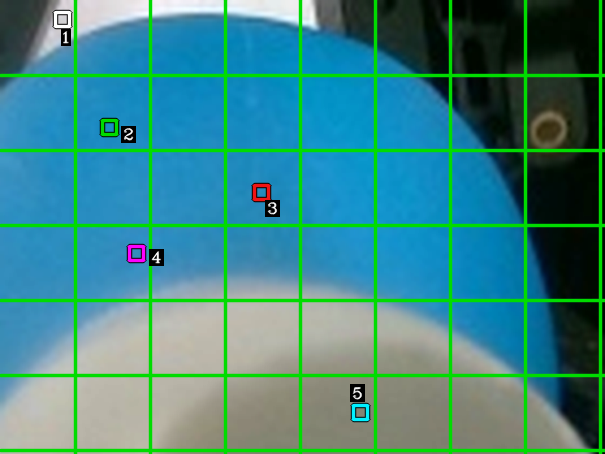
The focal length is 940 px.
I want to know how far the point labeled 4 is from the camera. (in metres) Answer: 0.064
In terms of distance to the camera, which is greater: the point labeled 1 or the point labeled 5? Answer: point labeled 1
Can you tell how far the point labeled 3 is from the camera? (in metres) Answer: 0.067
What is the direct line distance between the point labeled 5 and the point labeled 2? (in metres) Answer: 0.028
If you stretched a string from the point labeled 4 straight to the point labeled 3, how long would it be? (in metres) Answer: 0.010
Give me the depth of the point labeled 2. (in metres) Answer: 0.068
